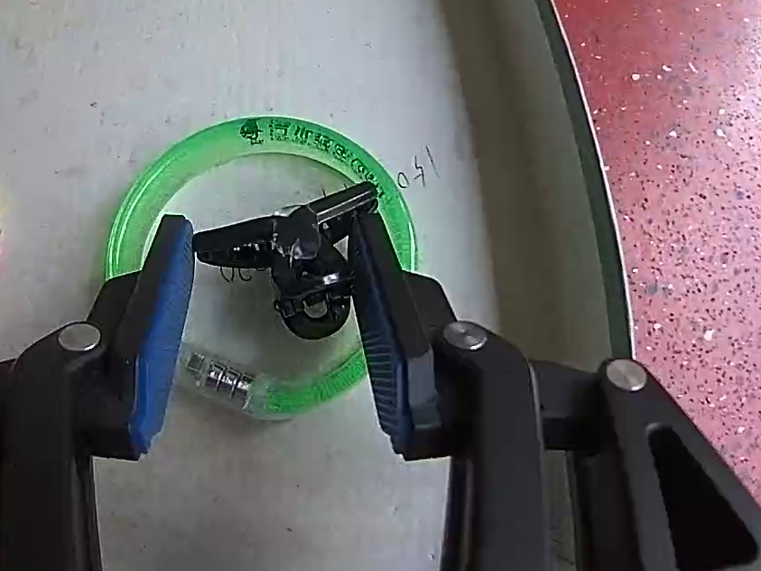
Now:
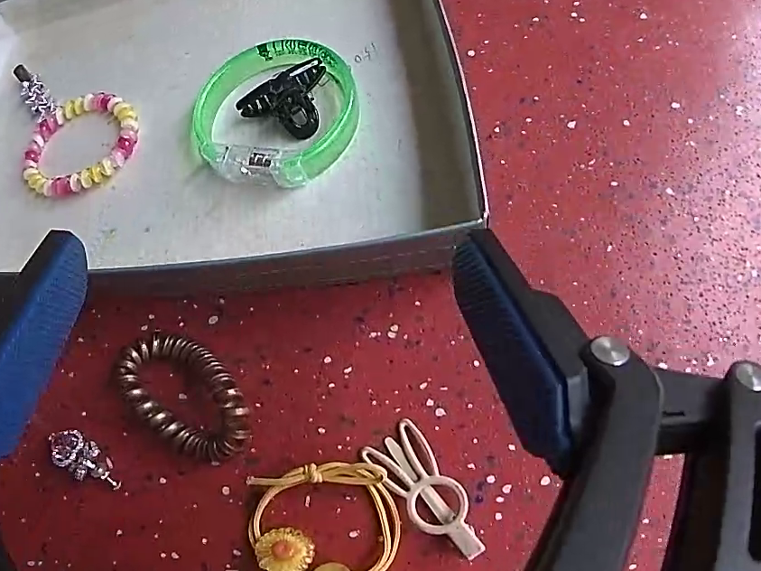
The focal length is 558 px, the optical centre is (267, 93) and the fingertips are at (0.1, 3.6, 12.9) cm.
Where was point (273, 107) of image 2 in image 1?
[268, 271]
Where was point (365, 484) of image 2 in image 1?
out of view
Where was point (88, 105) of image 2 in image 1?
out of view
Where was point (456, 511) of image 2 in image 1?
out of view
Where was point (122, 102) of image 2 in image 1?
out of view
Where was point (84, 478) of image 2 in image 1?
out of view
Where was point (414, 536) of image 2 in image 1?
out of view
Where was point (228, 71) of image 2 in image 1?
[179, 160]
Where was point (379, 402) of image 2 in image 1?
out of view
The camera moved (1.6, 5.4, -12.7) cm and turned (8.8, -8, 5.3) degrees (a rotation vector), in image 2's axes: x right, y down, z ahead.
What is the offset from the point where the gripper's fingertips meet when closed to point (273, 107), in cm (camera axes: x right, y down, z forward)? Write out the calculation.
Same point in image 1: (268, 271)
Lens distortion: small
Corrected for the turn = (268, 271) rotated by (-8.8, 8, -5.3) degrees = (371, 369)
Shift in y = 369 - 107 = 262 px
Pixels from centre = 369 - 93 = 276 px
Depth = (focal length * move down - pixels from centre * move ahead) / shift = (558 * 5.4 - 276 * (-12.7)) / 262 = (3013.2 - (-3505.2)) / 262 = 6518.4 / 262 = 24.9 cm
Right of the camera = (x - centre x) * depth / focal length = (273 - 267) * 24.9 / 558 = 0.3 cm
Down from the camera = (y - centre y) * depth / focal length = (107 - 93) * 24.9 / 558 = 0.6 cm
From the fingertips = (right, down, depth) - fingertips = (0.3, 0.6, 24.9) - (0.1, 3.6, 12.9) = (0.2, -3.0, 12.0) cm
Between the fingers? no
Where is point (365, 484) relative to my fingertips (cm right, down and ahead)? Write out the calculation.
Same point in image 1: out of view, so can't triangulate
Depth: about 14.5 cm
Right of the camera: about 3.1 cm
Down from the camera: about 12.6 cm
From the fingertips = (right, down, depth) - fingertips = (3.1, 12.6, 14.5) - (0.1, 3.6, 12.9) = (3.0, 9.0, 1.6) cm
Between the fingers? no
